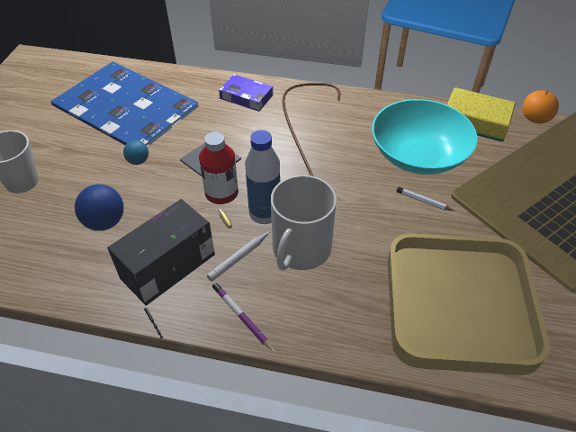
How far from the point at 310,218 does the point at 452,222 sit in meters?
0.229

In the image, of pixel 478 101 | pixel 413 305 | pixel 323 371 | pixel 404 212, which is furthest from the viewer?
pixel 478 101

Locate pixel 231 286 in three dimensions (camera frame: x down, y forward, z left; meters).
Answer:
(0.103, 0.813, 0.082)

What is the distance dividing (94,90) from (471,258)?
0.774 metres

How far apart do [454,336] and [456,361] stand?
5.5 centimetres

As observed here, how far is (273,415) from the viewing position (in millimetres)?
575

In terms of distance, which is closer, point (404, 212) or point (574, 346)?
point (574, 346)

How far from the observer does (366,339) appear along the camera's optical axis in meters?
0.757

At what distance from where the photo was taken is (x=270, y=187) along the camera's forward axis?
0.829 metres

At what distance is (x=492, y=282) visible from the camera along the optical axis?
0.814 metres

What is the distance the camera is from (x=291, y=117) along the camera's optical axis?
1.061 meters

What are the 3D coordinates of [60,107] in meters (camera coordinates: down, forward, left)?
(-0.208, 1.070, 0.437)

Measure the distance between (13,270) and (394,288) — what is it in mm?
562

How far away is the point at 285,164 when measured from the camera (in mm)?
979

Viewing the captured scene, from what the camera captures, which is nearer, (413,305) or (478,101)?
(413,305)

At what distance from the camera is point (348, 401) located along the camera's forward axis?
1.580 metres

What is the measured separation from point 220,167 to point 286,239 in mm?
180

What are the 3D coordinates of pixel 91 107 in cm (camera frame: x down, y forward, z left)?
(-20.8, 106.7, 37.7)

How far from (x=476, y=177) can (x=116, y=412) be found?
66.2 centimetres

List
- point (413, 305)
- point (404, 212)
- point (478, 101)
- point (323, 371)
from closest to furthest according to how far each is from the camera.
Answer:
point (323, 371), point (413, 305), point (404, 212), point (478, 101)

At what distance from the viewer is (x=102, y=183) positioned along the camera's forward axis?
3.115 ft

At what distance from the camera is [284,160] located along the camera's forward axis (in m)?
0.984
